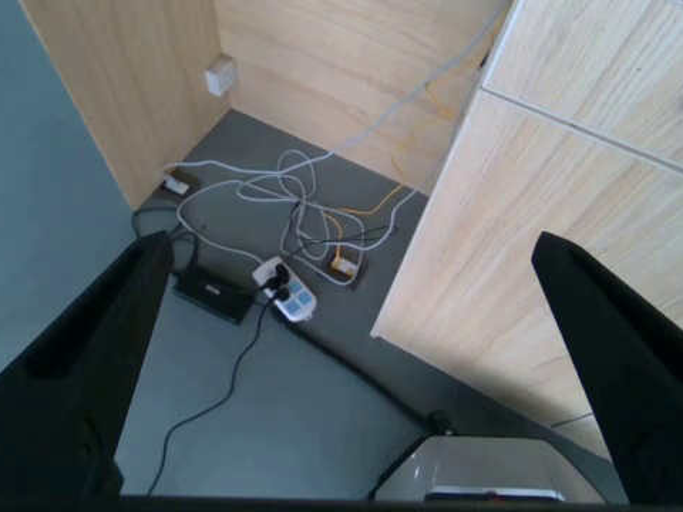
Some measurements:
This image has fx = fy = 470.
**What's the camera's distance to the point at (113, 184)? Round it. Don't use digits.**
fifty inches

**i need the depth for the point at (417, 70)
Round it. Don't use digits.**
forty-one inches

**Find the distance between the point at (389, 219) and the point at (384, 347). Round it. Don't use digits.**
fourteen inches

